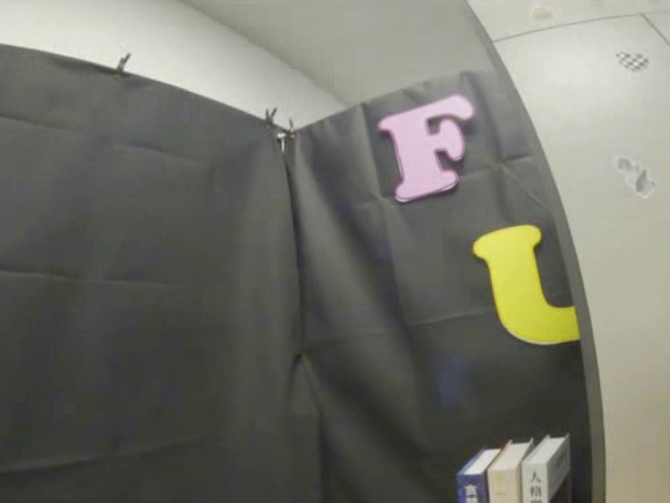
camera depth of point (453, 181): 117.9 cm
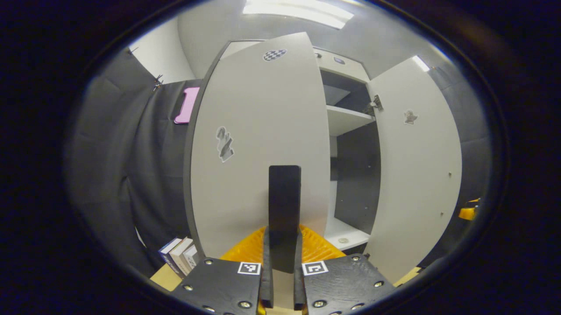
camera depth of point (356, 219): 45.4 cm
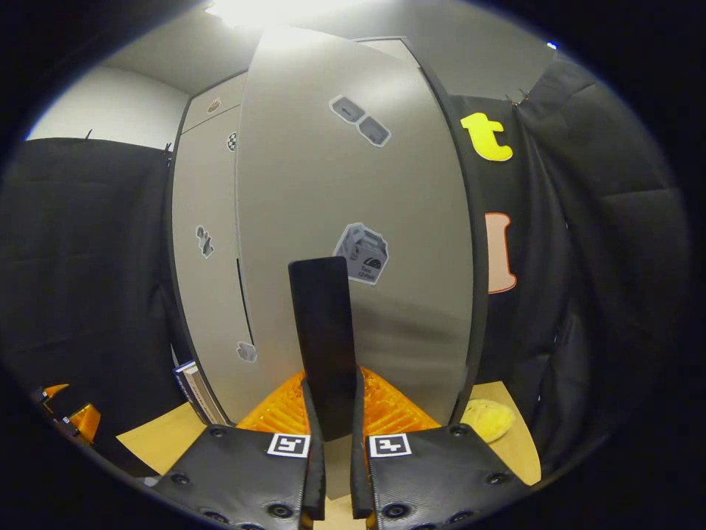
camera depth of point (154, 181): 43.3 cm
